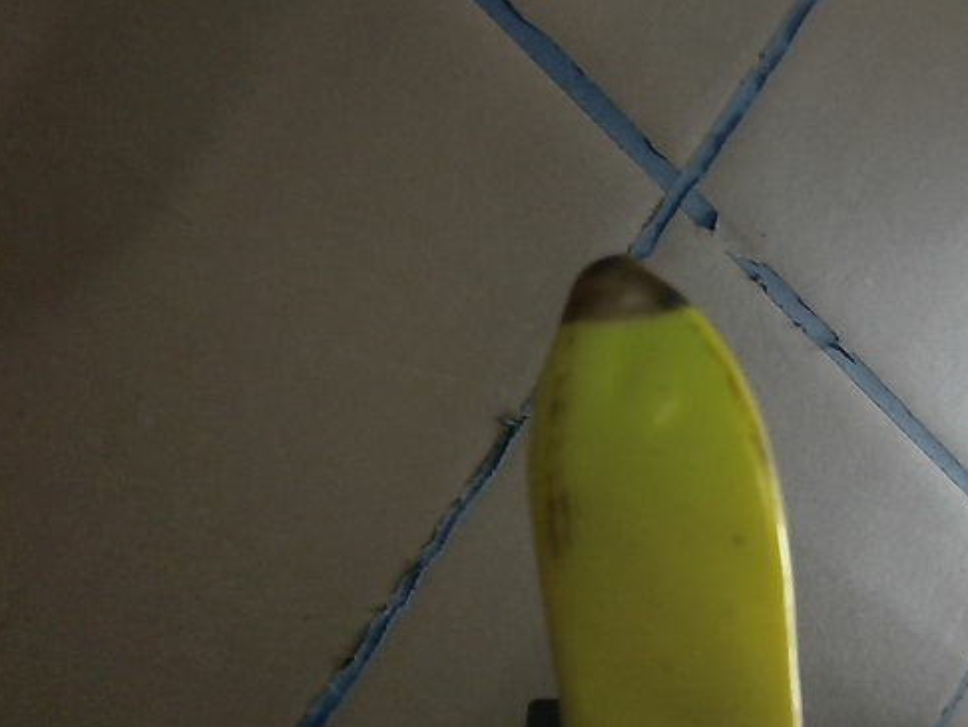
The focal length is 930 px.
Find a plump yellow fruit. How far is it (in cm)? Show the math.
Position in the image: (658, 510)
Endpoints: (531, 516), (778, 484)
Size in the image = sqrt((778 - 531)^2 + (516 - 484)^2) = 249 px
Real size ≈ 3.4 cm
Distance = focal length * real size / size in the image = 930 * 3.4 / 249 = 12.7 cm
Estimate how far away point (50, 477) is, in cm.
26.4
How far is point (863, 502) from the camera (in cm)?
47.2
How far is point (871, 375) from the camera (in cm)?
45.3
